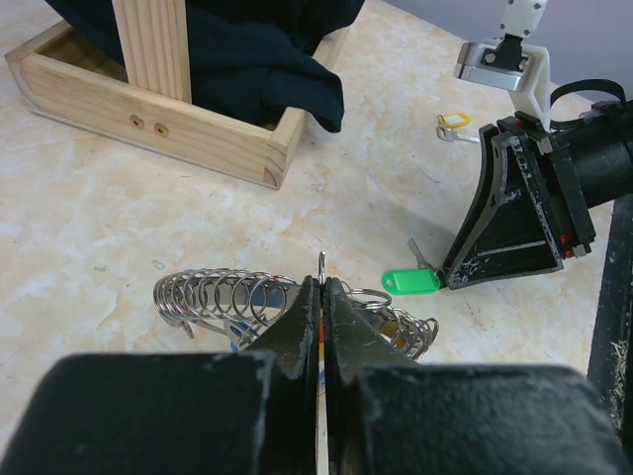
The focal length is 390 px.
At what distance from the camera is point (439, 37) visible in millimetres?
609

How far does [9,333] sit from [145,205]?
0.124m

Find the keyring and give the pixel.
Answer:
(213, 295)

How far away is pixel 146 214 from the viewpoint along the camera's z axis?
0.997 feet

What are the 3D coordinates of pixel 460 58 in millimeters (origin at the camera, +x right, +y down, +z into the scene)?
(88, -114, 244)

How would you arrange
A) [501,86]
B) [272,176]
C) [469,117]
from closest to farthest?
1. [501,86]
2. [272,176]
3. [469,117]

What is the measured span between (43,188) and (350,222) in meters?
0.248

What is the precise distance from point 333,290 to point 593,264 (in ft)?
1.160

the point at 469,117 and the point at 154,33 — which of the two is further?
the point at 469,117

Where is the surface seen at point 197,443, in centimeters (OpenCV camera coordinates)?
(-1.0, 1.6, 3.0)

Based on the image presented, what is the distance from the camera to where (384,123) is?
0.441 m

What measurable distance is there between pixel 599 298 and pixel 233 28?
1.354 feet

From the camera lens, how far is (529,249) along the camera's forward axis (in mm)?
268

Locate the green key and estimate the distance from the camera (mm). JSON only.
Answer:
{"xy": [409, 282], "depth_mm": 310}

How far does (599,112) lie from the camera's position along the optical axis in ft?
0.814

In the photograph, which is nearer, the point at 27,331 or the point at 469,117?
the point at 27,331

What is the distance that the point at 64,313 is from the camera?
0.247 meters

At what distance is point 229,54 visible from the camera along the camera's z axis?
1.088 ft

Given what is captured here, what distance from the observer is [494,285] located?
0.331 meters
